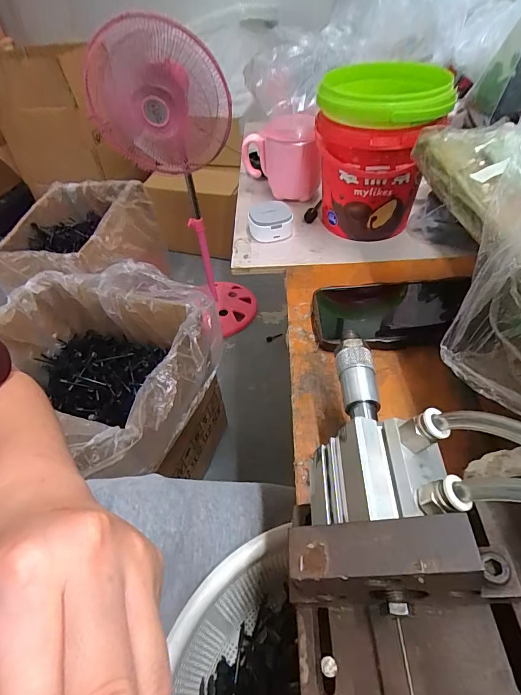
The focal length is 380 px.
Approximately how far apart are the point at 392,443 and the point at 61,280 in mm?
872

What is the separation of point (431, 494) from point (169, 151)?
1.078 metres

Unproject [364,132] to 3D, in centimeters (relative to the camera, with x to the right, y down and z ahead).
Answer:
(10.0, -20.7, 36.5)

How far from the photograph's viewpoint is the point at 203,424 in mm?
924

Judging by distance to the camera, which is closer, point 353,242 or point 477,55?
point 353,242

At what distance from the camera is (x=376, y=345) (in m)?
0.336

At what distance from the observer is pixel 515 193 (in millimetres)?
196

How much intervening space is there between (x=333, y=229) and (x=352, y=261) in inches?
2.62

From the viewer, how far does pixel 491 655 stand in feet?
0.540

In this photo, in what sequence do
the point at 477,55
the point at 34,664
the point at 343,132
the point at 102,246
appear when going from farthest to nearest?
the point at 102,246
the point at 477,55
the point at 343,132
the point at 34,664

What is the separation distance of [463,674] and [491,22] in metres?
0.716

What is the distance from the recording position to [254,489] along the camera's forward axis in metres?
0.494

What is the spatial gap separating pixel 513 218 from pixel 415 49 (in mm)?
588

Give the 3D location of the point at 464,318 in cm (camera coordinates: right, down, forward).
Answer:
(12.1, -1.7, 22.5)

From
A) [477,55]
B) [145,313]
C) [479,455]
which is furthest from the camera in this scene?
[145,313]

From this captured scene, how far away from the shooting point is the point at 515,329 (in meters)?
0.203

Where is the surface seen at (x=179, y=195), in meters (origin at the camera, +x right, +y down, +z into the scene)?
(-0.313, -0.588, 1.466)

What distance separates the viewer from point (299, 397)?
1.028 ft

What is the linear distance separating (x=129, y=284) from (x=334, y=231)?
523 millimetres

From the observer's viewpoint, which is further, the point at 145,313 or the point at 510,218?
the point at 145,313

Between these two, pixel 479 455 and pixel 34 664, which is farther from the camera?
pixel 479 455

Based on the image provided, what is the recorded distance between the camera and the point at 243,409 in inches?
44.19

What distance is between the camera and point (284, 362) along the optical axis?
3.987 feet
